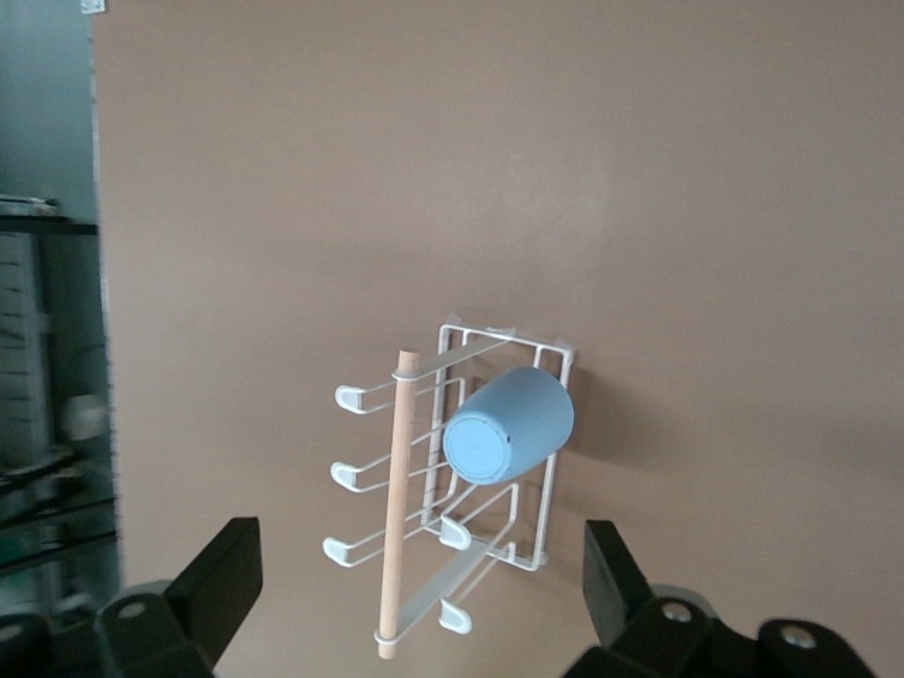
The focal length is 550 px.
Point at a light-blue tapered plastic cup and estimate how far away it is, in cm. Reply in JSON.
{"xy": [516, 420], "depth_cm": 37.6}
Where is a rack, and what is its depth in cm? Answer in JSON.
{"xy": [456, 504], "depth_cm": 59.1}
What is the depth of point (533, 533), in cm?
54.8
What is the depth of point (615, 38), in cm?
44.2
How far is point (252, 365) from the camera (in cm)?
71.1
